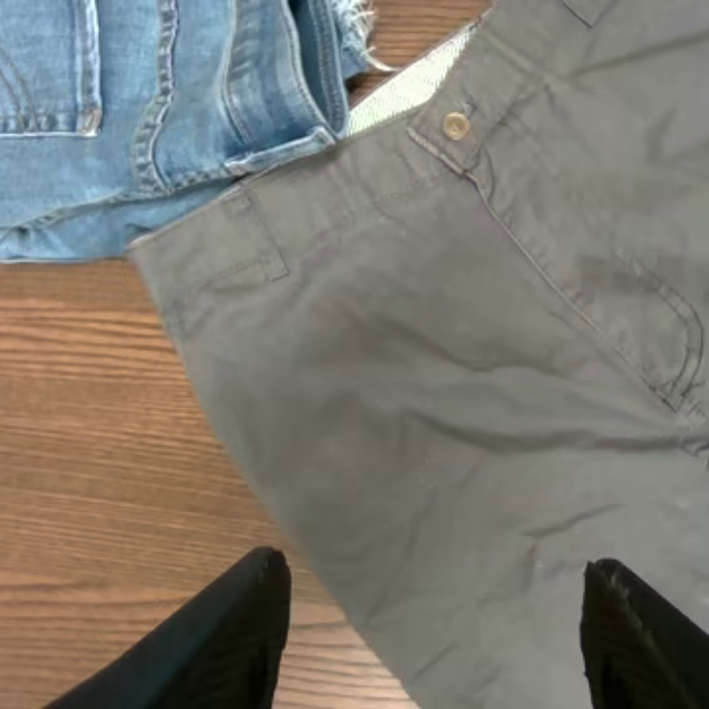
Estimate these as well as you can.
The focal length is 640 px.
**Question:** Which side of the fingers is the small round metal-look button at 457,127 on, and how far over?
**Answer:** Right 1.0 cm

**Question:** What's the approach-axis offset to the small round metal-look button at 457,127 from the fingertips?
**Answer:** Roughly 30.1 cm

